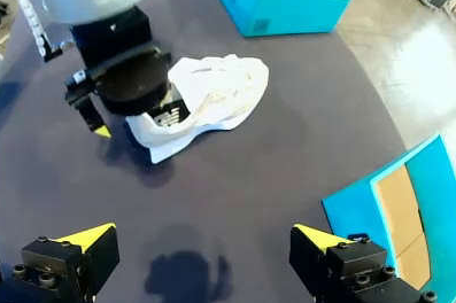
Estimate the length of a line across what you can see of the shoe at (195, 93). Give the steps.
Real size ≈ 12.3 cm
Edge pixels: (180, 59), (212, 128)
Apparent size = √((212 - 180)² + (128 - 59)²) = 76 px
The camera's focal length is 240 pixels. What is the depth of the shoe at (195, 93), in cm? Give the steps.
Distance from the camera = focal length × real size / apparent size = 240 × 12.3 / 76 = 38.8 cm
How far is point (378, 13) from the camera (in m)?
2.195
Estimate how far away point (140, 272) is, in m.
0.338
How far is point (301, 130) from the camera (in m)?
0.465
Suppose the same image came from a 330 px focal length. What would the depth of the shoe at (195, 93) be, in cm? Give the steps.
Distance from the camera = focal length × real size / apparent size = 330 × 12.3 / 76 = 53.4 cm
